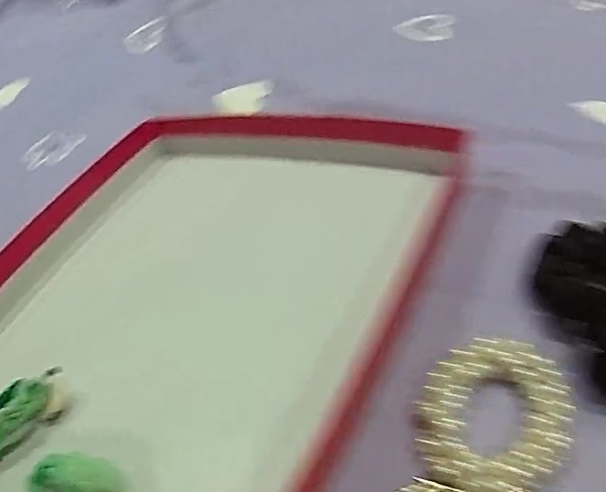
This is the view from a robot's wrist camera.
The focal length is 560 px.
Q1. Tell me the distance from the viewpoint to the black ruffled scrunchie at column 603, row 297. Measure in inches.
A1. 7.7 in

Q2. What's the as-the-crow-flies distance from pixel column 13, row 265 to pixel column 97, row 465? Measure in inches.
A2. 6.0 in

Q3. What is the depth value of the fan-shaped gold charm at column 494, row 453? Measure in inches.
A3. 6.9 in

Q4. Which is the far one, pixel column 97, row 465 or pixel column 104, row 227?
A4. pixel column 104, row 227

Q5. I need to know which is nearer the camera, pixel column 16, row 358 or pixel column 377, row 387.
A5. pixel column 377, row 387

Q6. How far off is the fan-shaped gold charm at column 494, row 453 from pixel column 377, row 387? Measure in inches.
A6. 1.9 in

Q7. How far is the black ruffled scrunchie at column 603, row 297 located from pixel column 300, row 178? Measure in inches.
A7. 6.9 in

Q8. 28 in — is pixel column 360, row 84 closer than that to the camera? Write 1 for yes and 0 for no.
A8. 1

